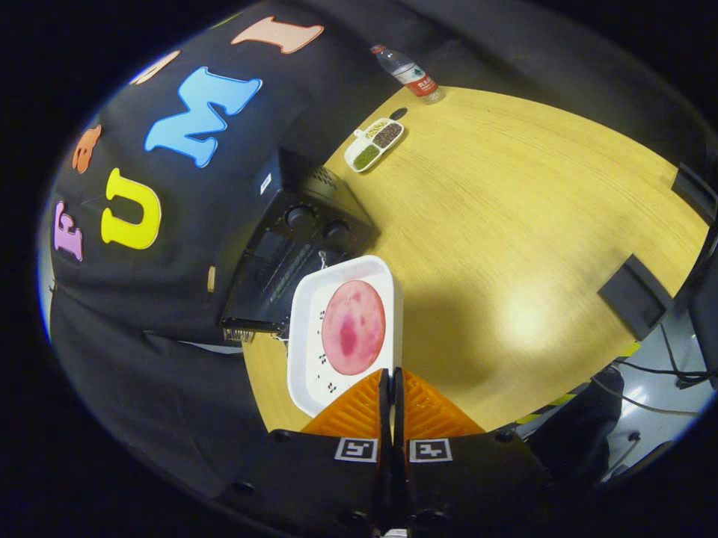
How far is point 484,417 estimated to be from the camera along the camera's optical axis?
7.16 inches

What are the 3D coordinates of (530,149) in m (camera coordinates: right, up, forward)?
(0.249, 0.214, 0.250)

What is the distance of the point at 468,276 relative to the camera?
269mm

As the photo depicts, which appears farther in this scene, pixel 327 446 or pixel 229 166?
pixel 229 166

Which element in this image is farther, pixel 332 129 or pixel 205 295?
pixel 205 295

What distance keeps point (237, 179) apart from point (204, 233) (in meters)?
0.24

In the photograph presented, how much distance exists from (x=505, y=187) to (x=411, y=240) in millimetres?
170

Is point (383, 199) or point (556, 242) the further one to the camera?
point (383, 199)

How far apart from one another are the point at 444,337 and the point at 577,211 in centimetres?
24.2

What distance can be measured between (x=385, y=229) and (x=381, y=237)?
1.8 centimetres

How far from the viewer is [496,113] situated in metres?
0.31

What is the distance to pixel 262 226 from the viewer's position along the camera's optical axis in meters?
0.31

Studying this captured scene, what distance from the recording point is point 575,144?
0.625 feet

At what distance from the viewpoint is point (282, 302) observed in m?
0.48

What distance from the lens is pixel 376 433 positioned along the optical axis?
74 millimetres

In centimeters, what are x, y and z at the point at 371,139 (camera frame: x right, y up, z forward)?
(1.6, 37.8, 53.0)

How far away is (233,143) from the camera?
0.56 meters
